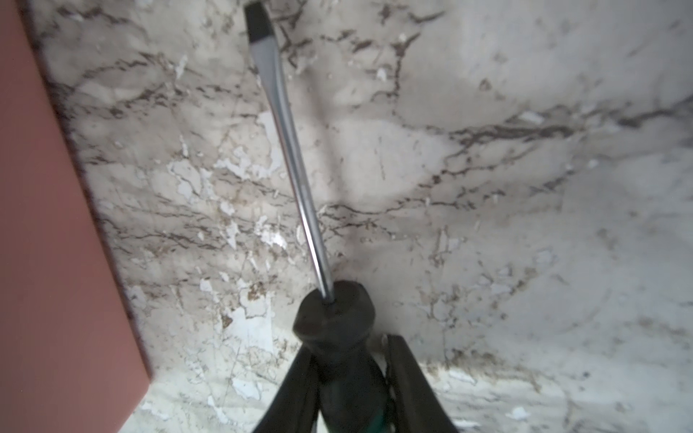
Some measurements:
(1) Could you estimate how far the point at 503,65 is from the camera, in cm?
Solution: 6.1
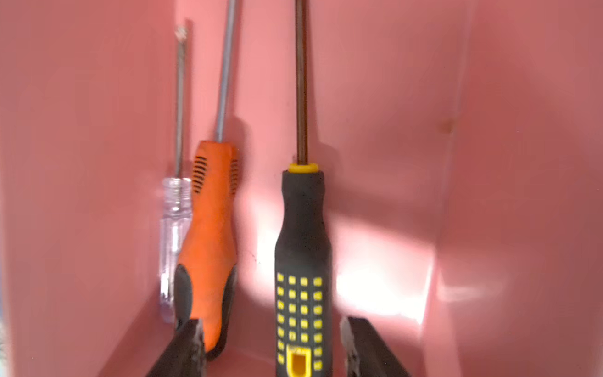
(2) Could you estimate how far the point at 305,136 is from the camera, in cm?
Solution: 14.1
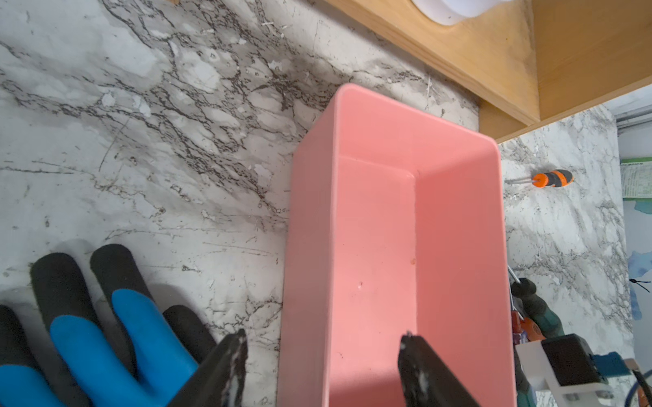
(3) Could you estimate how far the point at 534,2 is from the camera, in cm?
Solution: 30.5
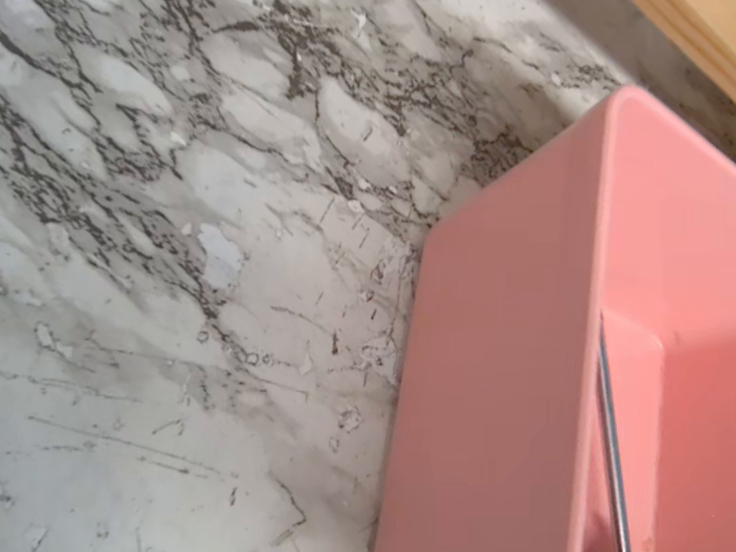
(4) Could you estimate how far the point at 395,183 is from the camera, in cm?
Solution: 23.0
